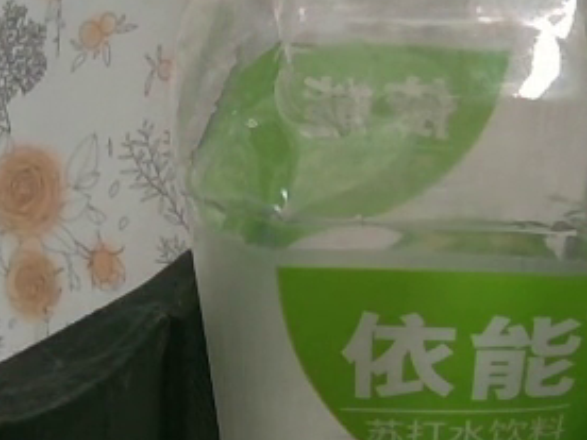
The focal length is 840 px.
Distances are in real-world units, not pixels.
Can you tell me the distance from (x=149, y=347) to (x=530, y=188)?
0.147 ft

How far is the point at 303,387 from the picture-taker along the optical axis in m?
0.097

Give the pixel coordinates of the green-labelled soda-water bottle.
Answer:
(426, 266)

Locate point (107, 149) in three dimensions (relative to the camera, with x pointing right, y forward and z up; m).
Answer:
(-0.081, 0.383, 0.032)

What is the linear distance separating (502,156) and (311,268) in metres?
0.023

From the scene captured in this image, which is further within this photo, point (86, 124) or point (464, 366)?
point (86, 124)

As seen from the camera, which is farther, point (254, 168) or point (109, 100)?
point (109, 100)

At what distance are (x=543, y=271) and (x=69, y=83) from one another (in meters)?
0.337

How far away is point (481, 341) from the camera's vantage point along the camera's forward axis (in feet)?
0.294

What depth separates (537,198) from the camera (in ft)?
0.273

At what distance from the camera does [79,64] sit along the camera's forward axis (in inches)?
15.26

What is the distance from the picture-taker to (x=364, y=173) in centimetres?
8.4

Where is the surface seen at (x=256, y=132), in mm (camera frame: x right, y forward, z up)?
(-4, 88, 9)

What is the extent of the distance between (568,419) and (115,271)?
30.4cm

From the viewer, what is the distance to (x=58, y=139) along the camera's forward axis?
392 mm

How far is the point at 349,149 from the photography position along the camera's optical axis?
3.32 inches

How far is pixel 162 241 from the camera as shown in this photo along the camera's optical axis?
0.373 meters
